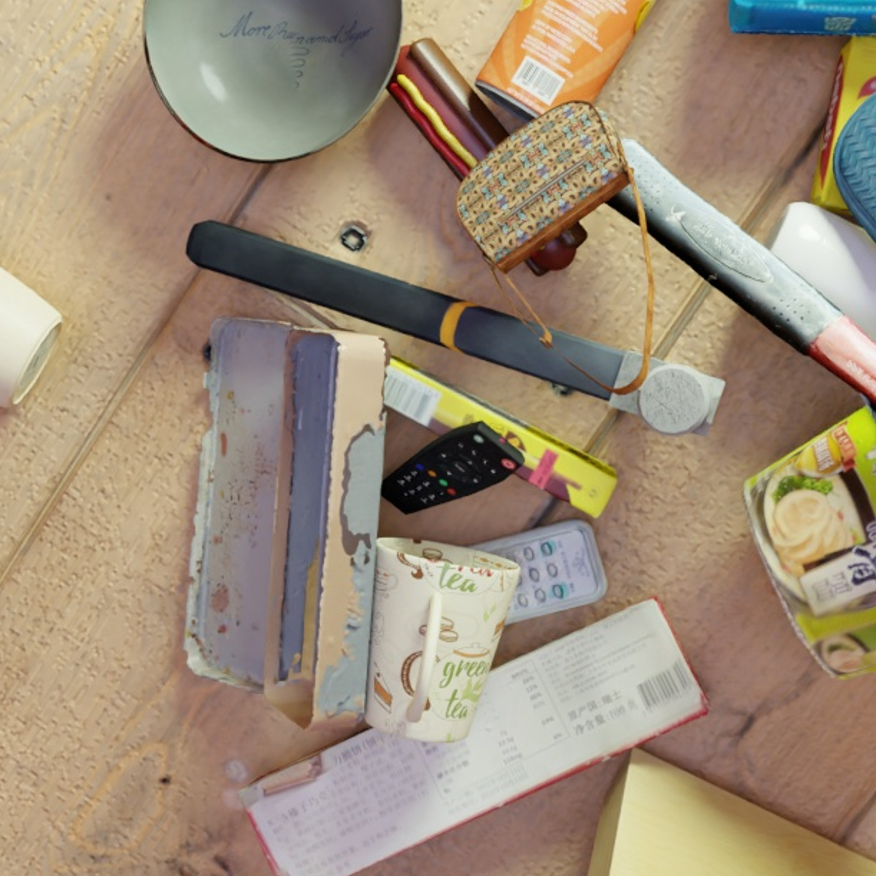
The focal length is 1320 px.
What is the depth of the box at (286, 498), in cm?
73.9
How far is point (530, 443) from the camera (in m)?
0.732
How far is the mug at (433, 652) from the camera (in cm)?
69.9
